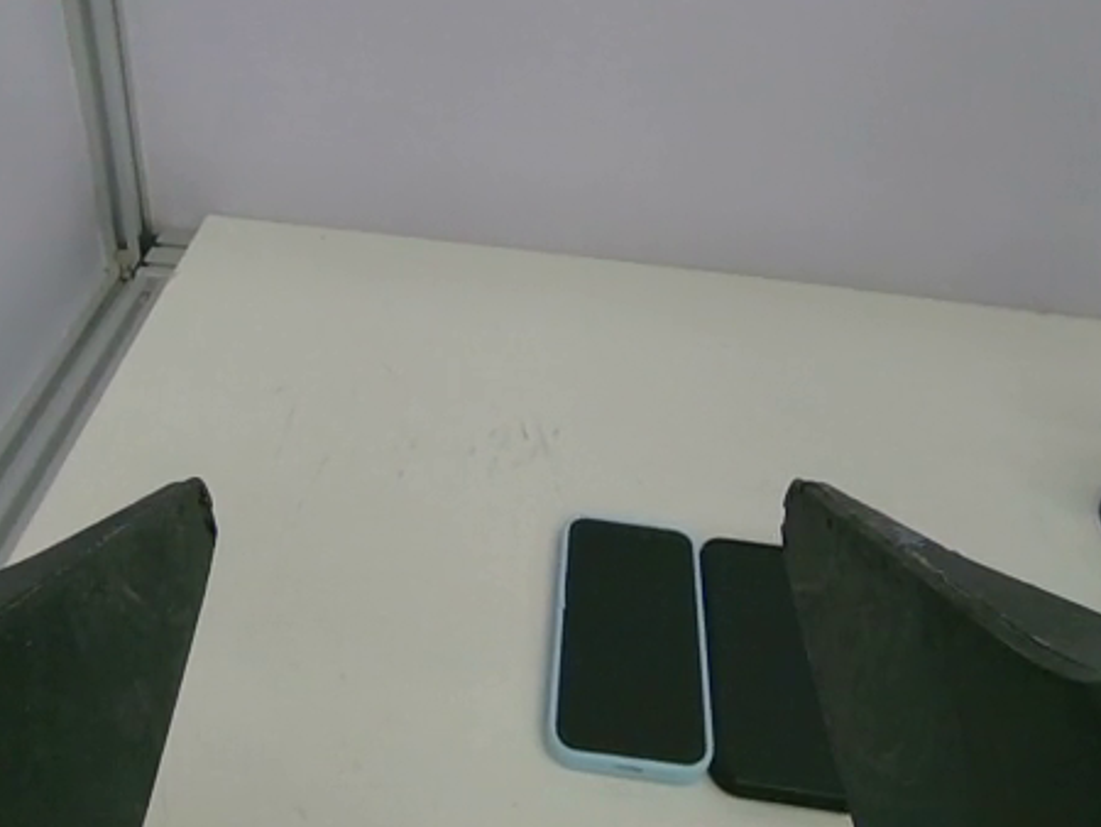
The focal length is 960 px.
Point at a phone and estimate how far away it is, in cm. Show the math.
Location: (630, 664)
Edges: (554, 650), (705, 650)
Apparent span = 705 - 554 = 151 px
True span ≈ 7.5 cm
Distance from the camera = focal length × true span / apparent span = 960 × 7.5 / 151 = 47.7 cm
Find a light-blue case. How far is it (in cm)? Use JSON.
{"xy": [590, 762], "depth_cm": 42.8}
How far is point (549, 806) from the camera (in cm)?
41.6
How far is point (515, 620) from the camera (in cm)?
49.2
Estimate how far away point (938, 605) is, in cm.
9.6
